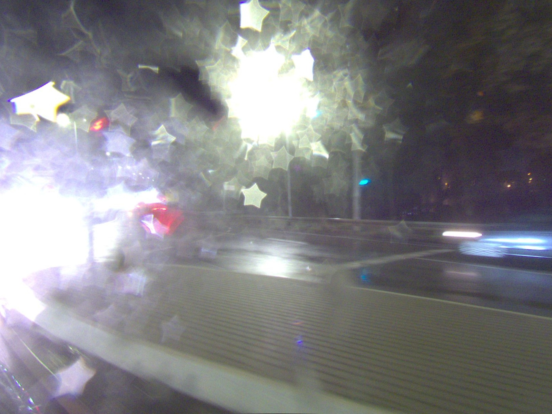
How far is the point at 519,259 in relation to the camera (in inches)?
326

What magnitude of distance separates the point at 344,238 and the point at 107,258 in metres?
10.4

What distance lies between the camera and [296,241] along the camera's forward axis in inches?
542

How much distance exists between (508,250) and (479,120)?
792 centimetres

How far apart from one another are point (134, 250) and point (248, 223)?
48.9 ft

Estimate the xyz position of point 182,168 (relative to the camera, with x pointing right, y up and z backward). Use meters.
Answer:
(-14.49, 5.84, -53.56)

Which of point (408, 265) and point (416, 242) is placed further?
point (416, 242)

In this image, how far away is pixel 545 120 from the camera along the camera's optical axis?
13.2 metres

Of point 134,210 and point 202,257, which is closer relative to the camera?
point 202,257

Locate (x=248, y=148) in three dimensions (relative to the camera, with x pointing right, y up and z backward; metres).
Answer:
(-3.20, 6.72, -40.81)

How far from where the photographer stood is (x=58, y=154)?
2528cm

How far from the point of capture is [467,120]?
14.7 m

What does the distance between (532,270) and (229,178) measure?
34149mm

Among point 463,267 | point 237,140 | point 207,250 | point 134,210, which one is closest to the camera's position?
point 463,267

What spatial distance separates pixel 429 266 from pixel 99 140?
8.03 metres

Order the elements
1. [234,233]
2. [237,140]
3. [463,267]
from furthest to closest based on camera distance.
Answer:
[237,140] > [234,233] > [463,267]

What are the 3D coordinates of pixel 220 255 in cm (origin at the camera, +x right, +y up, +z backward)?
(-164, -140, -1018)

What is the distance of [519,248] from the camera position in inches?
329

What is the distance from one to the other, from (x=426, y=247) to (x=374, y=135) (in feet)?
21.9

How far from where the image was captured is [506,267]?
26.3 ft

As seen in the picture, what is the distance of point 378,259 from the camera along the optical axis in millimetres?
9006

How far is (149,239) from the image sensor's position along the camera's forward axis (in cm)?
1583
